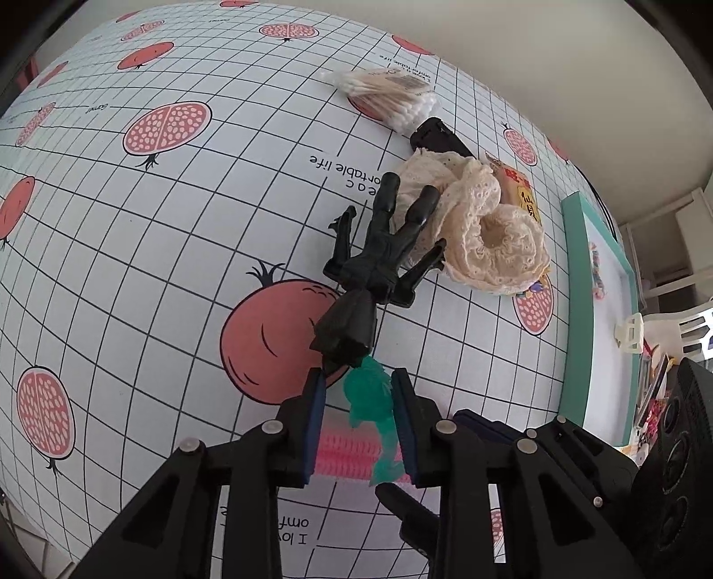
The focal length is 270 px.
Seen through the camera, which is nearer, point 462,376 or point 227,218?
point 227,218

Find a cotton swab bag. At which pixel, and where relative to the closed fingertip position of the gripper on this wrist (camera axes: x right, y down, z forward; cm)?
(387, 95), offset (2.5, -19.6, 3.2)

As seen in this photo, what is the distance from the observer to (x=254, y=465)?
0.060 meters

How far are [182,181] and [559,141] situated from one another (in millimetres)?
620

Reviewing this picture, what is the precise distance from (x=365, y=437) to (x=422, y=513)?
0.047 meters

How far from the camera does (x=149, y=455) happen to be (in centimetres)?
9.6

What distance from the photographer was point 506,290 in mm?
140

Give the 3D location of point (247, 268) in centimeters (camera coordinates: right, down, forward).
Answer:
(-5.6, -2.0, 13.3)

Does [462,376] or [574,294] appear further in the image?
[574,294]

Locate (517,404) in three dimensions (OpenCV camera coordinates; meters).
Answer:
(0.123, 0.074, 0.173)

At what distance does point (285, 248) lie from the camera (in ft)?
0.465

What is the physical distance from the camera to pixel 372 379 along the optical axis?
0.365 feet

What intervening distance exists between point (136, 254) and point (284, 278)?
0.293 feet

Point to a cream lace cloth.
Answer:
[485, 222]

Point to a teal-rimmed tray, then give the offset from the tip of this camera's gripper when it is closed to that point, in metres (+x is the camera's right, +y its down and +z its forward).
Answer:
[577, 290], offset (0.229, -0.052, 0.083)

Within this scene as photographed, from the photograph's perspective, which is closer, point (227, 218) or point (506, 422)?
point (227, 218)

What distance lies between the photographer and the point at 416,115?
163mm

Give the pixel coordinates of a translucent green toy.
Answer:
(369,393)

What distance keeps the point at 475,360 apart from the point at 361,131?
18.4 centimetres

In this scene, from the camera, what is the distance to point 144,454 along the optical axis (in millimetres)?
95

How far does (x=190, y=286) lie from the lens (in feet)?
0.400
